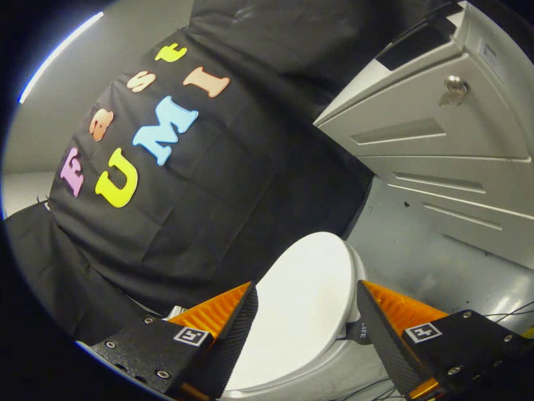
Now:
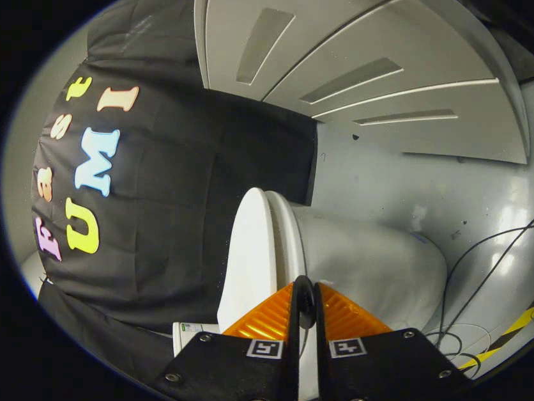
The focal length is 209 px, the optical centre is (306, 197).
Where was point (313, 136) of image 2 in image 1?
[367, 187]
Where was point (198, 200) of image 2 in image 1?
[244, 206]
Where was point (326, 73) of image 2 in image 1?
[429, 169]
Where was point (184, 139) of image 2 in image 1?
[256, 147]
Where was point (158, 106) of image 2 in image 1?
[242, 106]
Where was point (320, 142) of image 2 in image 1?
[372, 196]
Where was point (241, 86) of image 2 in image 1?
[349, 140]
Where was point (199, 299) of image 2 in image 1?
[200, 290]
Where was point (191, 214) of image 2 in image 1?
[232, 216]
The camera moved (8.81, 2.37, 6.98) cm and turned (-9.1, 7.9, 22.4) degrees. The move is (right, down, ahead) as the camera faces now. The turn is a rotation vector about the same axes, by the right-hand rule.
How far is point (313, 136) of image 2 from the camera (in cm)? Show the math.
Same point in image 1: (367, 187)
Lens distortion: too large to triangulate
Depth ~ 127.4 cm
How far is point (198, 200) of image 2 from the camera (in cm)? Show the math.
Same point in image 1: (244, 206)
Lens distortion: too large to triangulate
Depth ~ 94.5 cm
